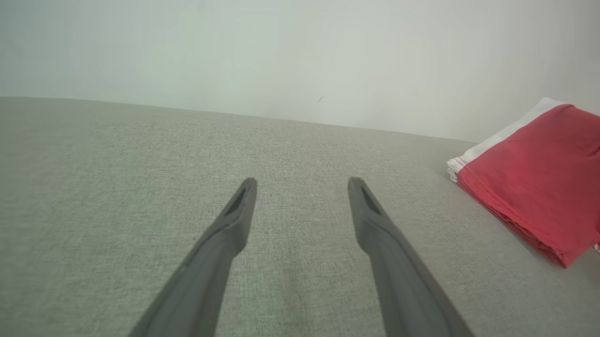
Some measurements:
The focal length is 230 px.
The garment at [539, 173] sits 0.252 m from the camera.
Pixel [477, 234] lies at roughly 0.226 m from the camera.
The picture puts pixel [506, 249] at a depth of 0.219 m.
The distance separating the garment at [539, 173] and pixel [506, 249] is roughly 0.111 m.
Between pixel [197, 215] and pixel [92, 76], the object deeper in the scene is pixel [92, 76].
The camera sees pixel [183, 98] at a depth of 0.476 m.
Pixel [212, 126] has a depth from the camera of 0.295 m.
